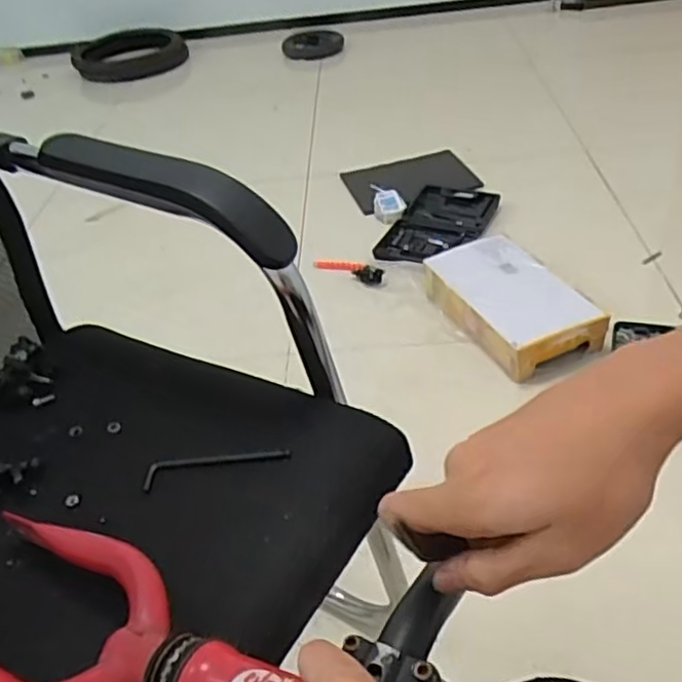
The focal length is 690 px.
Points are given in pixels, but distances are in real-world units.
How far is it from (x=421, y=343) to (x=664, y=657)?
67.5 cm

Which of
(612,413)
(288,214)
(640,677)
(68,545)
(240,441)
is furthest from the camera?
(288,214)

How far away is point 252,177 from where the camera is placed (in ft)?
8.593

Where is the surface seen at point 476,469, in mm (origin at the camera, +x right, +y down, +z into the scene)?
(60, 58, 307)

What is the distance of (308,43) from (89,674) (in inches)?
106.81

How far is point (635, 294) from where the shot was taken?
2171mm

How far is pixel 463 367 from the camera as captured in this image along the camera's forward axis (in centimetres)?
137.7

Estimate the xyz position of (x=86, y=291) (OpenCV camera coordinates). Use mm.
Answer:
(-610, -120, 1650)

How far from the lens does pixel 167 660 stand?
0.373 metres

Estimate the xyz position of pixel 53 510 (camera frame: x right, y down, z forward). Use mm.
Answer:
(-236, 139, 564)

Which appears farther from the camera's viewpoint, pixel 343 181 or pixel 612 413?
pixel 343 181

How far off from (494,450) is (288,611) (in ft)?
0.835

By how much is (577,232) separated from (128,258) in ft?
4.371

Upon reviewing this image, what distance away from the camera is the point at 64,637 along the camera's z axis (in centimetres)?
46.9

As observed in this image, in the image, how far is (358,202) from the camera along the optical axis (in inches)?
71.68

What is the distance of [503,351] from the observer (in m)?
1.246

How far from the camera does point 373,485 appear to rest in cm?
56.2

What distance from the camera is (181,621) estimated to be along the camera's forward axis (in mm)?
481

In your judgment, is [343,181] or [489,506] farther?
[343,181]

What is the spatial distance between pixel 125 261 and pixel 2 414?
3.311 ft

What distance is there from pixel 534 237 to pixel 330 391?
1.612 metres

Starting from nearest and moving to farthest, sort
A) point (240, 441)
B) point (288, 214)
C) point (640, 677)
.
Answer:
point (240, 441) → point (640, 677) → point (288, 214)

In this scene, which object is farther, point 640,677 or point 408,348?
point 408,348
